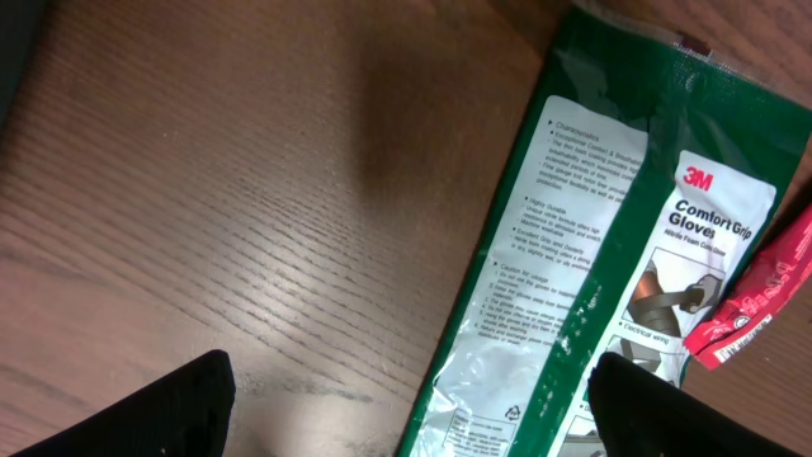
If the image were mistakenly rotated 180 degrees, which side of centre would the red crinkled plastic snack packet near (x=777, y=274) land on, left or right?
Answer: Left
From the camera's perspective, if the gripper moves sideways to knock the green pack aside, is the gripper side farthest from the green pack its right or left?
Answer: Left
